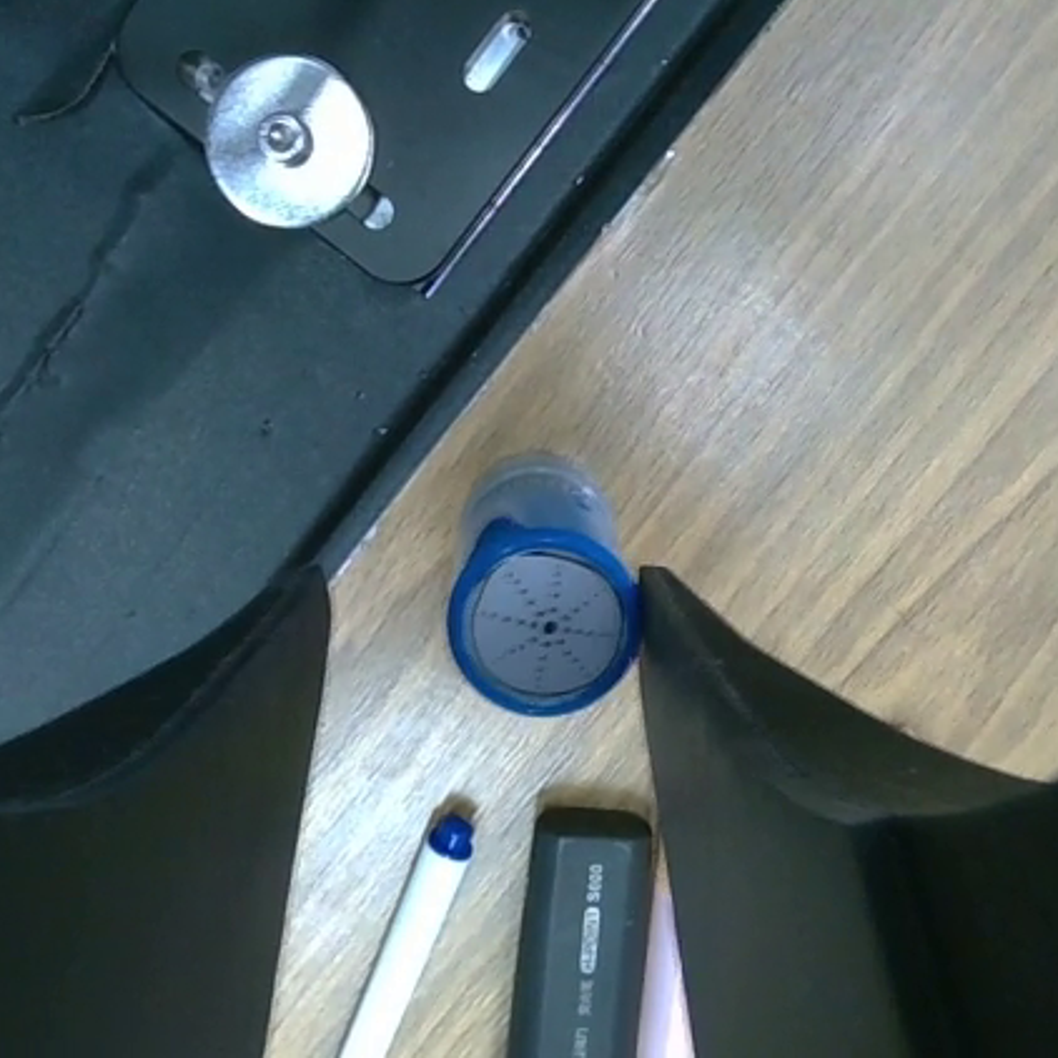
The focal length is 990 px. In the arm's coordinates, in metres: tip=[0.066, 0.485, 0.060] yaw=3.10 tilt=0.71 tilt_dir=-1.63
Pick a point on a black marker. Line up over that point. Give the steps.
Black marker: at (585, 936)
Going straight down, the gripper lands at: (478, 591)
Gap right in the picture ≈ 0.019 m
Gap up in the picture ≈ -0.081 m
Picture right, in the arm's axes = (cos(yaw), sin(yaw)) = (cos(3.10), sin(3.10)) = (-0.999, 0.042)
Picture up, in the arm's axes = (-sin(yaw), cos(yaw)) = (-0.042, -0.999)
Move = gap right · picture right + gap up · picture up = 0.019 · (-0.999, 0.042) + (-0.081) · (-0.042, -0.999) = (-0.016, 0.082) m
Goal = tip + move = (0.066, 0.485) + (-0.016, 0.082) = (0.050, 0.567) m
Length of the move = √((-0.016)² + 0.082²) = 0.084 m
Lined up already (within 0.02 m)? 0.084 ≥ 0.02, so no
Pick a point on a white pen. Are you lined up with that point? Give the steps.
White pen: at (407, 941)
Going straight down, the gripper lands at: (478, 591)
Gap right in the picture ≈ -0.017 m
Gap up in the picture ≈ -0.087 m
Picture right, in the arm's axes = (cos(yaw), sin(yaw)) = (cos(3.10), sin(3.10)) = (-0.999, 0.042)
Picture up, in the arm's axes = (-sin(yaw), cos(yaw)) = (-0.042, -0.999)
Move = gap right · picture right + gap up · picture up = -0.017 · (-0.999, 0.042) + (-0.087) · (-0.042, -0.999) = (0.021, 0.086) m
Goal = tip + move = (0.066, 0.485) + (0.021, 0.086) = (0.087, 0.571) m
Length of the move = √(0.021² + 0.086²) = 0.089 m
Lined up (within 0.02 m)? 0.089 ≥ 0.02, so no
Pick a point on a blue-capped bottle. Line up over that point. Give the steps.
Blue-capped bottle: at (542, 615)
Going straight down, the gripper lands at: (478, 591)
Gap right in the picture ≈ 0.009 m
Gap up in the picture ≈ 0.000 m
Picture right, in the arm's axes = (cos(yaw), sin(yaw)) = (cos(3.10), sin(3.10)) = (-0.999, 0.042)
Picture up, in the arm's axes = (-sin(yaw), cos(yaw)) = (-0.042, -0.999)
Move = gap right · picture right + gap up · picture up = 0.009 · (-0.999, 0.042) + 0.000 · (-0.042, -0.999) = (-0.009, 0.000) m
Goal = tip + move = (0.066, 0.485) + (-0.009, 0.000) = (0.057, 0.485) m
Length of the move = √((-0.009)² + 0.000²) = 0.009 m
Lined up already (within 0.02 m)? 0.009 < 0.02, so yes
